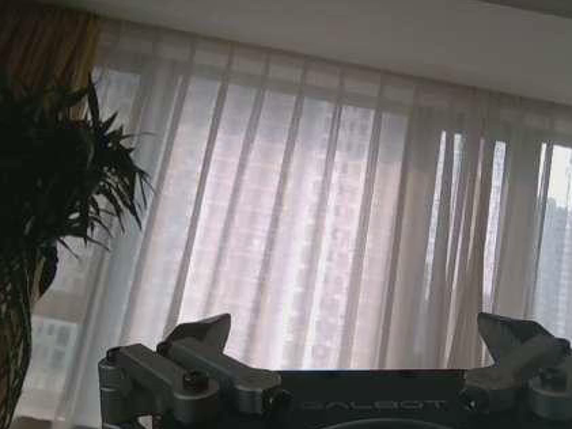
Tell me how far into the scene point (284, 302) sits, measured from the camera. Report lengths in centimetres. Point (284, 302) sits about 244 cm away.
Tell me the distance from the viewpoint to point (378, 268). Report lengths in centimetres. I'd say 246 cm.
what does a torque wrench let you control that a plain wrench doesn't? How tightly a fastener is turned.
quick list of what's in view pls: A dark gripper with grey fingers, a leafy plant, sheer white curtains, a yellowish drape, windows and tall buildings outside.
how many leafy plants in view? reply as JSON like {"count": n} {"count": 1}
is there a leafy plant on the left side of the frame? Yes, on the left.
